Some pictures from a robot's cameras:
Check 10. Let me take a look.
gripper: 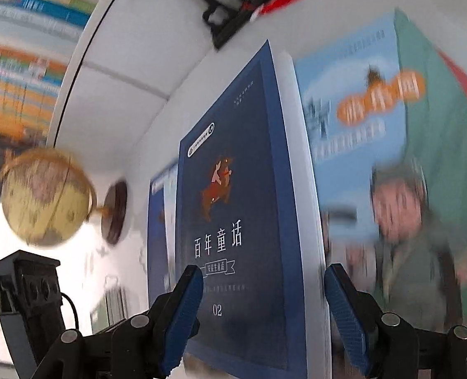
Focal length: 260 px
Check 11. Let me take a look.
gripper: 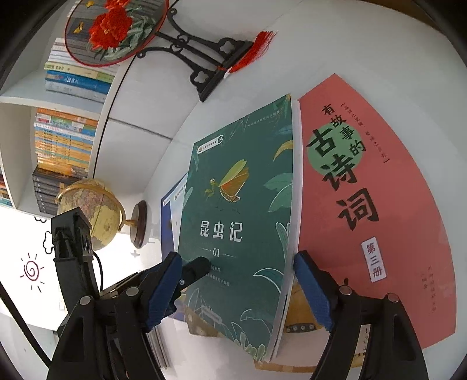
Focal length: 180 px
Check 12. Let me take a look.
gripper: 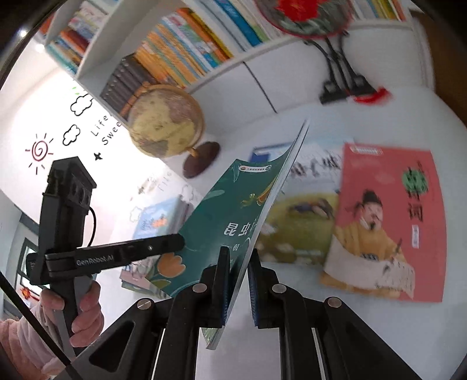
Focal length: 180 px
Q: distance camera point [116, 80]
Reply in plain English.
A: About 387 millimeters from the camera.
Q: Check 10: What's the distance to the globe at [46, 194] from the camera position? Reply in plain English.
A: I'd estimate 332 millimeters.
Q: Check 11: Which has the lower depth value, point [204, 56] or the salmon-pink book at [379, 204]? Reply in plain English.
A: Going with the salmon-pink book at [379, 204].
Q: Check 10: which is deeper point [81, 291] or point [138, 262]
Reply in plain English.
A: Probably point [81, 291].
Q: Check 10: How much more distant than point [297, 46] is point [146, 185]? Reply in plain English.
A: Close to 183 millimeters.
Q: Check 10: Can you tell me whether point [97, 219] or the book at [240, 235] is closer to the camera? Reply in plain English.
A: That's the book at [240, 235].
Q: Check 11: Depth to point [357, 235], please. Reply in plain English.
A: 92 millimeters.
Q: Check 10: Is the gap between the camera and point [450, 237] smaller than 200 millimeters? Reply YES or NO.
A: YES.
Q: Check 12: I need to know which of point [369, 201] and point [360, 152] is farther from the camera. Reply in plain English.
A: Point [360, 152], it's more distant.
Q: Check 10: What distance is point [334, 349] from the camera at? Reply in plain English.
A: It's roughly 107 millimeters from the lens.
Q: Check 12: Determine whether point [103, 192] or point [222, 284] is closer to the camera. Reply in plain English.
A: Point [222, 284] is nearer.
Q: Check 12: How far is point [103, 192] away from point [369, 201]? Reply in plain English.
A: Just about 1779 millimeters.
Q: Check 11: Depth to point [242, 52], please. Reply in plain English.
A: Around 234 millimeters.
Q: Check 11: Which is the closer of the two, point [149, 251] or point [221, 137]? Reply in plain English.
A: Point [221, 137] sits closer.
